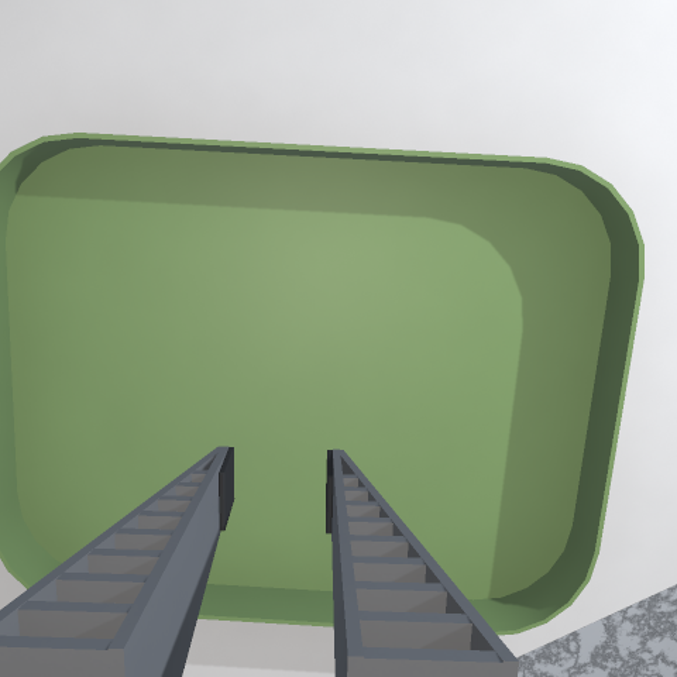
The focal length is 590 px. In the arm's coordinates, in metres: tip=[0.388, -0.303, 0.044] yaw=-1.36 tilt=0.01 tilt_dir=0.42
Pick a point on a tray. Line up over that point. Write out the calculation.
Tray: at (305, 354)
Where the gripper would land: (296, 373)
Gap right in the image ≈ 0.004 m
Gap up in the image ≈ 0.009 m
Image right, in the arm's axes = (cos(yaw), sin(yaw)) = (cos(-1.36), sin(-1.36)) = (0.209, -0.978)
Image up, in the arm's axes = (-sin(yaw), cos(yaw)) = (0.978, 0.209)
Move = gap right × image right + gap up × image up = 0.004 × (0.209, -0.978) + 0.009 × (0.978, 0.209) = (0.010, -0.002) m
New position = tip + move = (0.388, -0.303) + (0.010, -0.002) = (0.398, -0.305) m
Length of the move = √(0.010² + (-0.002)²) = 0.010 m
Already lined up (within 0.02 m)? 0.010 < 0.02, so yes
